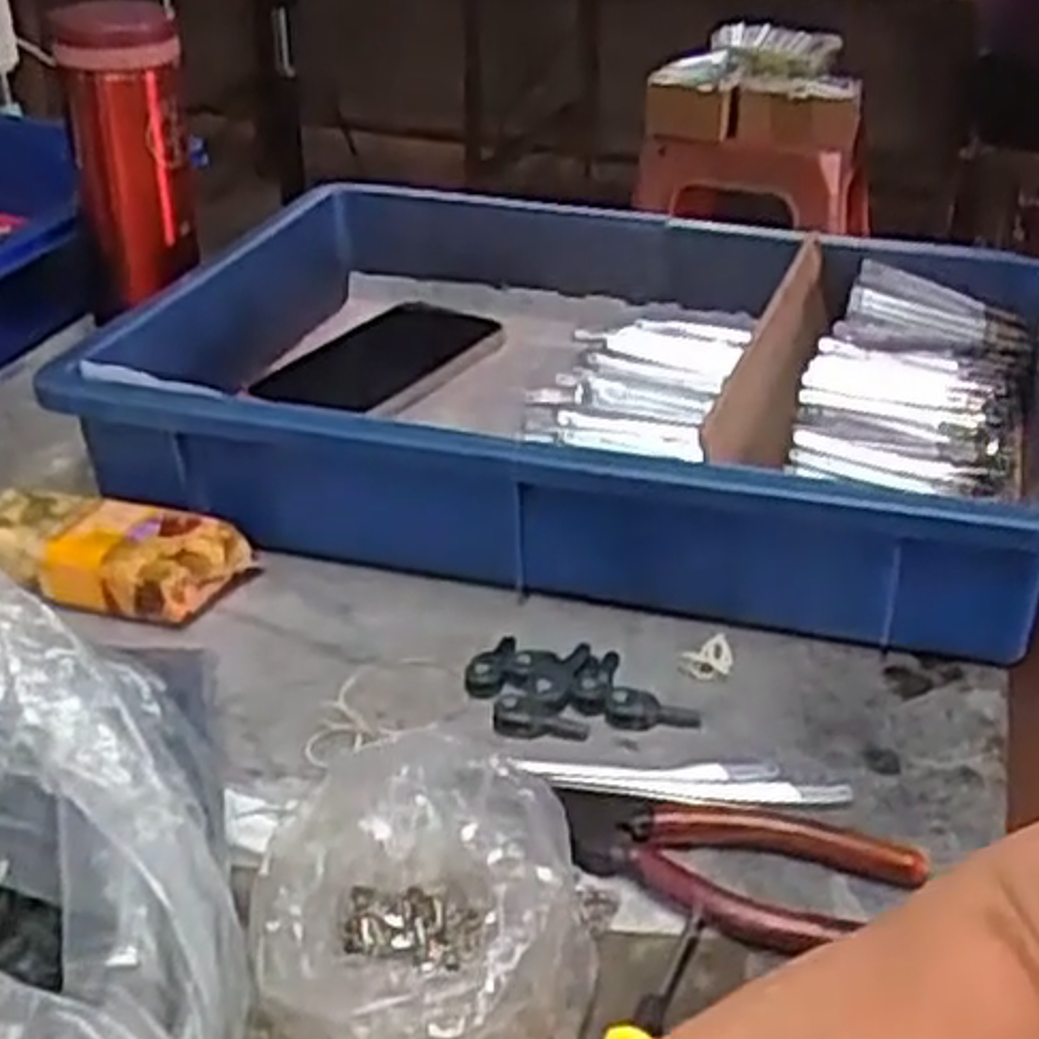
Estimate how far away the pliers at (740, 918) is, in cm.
44.1
